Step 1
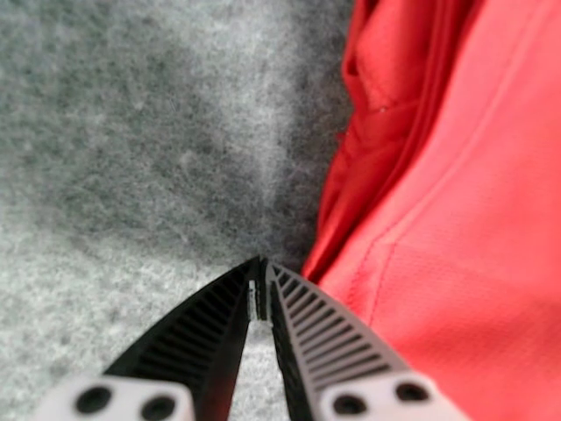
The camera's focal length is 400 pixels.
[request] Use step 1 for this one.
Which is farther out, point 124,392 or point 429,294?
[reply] The farther one is point 429,294.
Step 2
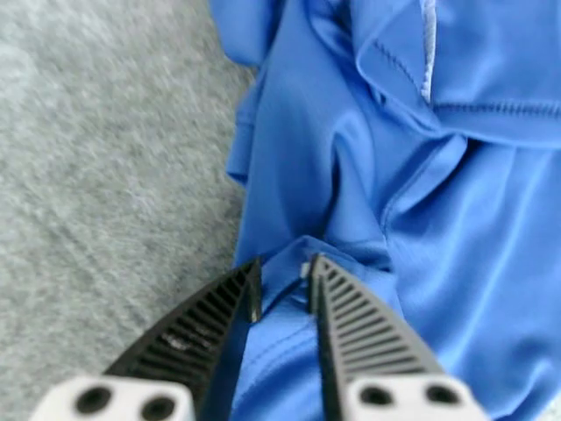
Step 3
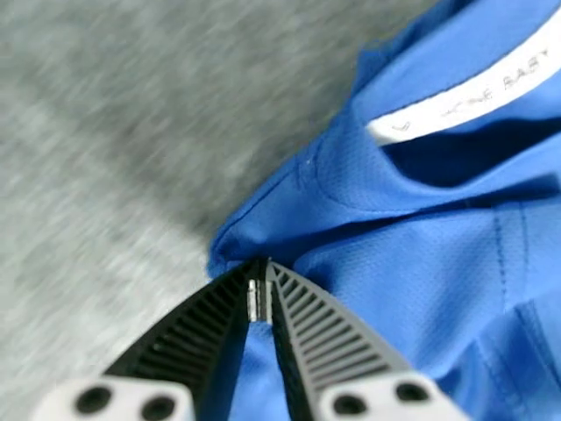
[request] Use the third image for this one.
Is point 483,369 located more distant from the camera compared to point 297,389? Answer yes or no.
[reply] yes
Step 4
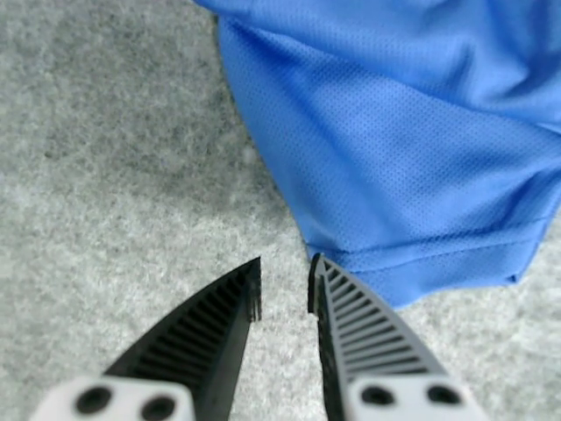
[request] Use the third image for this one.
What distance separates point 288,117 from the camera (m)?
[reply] It's about 0.133 meters away.
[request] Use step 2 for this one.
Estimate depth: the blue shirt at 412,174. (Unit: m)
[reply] Roughly 0.140 meters.
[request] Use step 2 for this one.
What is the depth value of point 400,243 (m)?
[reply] The camera is 0.138 meters from point 400,243.
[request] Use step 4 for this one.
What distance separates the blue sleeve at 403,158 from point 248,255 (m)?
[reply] About 0.063 meters.
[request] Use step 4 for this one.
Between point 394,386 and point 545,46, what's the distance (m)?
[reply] The distance is about 0.116 meters.
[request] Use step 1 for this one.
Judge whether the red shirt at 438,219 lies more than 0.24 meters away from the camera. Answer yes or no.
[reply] no
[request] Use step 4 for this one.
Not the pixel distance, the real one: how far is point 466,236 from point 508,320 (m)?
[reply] About 0.037 meters, straight-line.
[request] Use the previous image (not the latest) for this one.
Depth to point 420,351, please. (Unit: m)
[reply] Roughly 0.139 meters.
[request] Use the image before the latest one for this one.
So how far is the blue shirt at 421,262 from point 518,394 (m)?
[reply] Around 0.069 meters.
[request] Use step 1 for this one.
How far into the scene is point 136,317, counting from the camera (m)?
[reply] Looks like 0.126 meters.
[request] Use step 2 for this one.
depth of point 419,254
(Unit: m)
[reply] Close to 0.139 meters.
